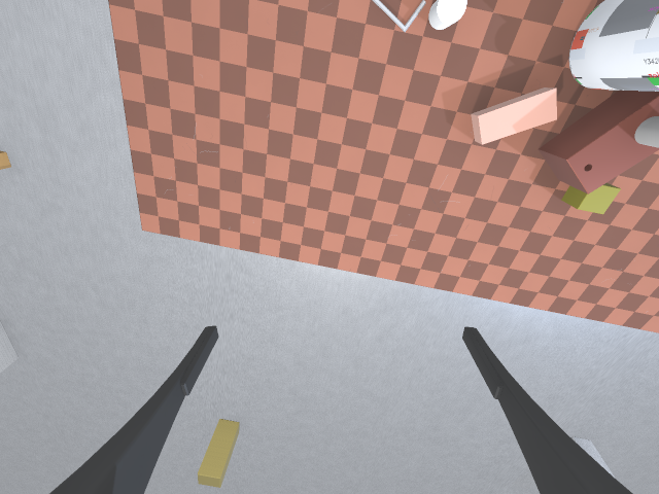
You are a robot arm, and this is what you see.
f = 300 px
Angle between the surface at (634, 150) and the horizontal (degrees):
0 deg
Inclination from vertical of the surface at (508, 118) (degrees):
90 deg
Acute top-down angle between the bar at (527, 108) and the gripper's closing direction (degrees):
20 deg
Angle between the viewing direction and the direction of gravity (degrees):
29 deg
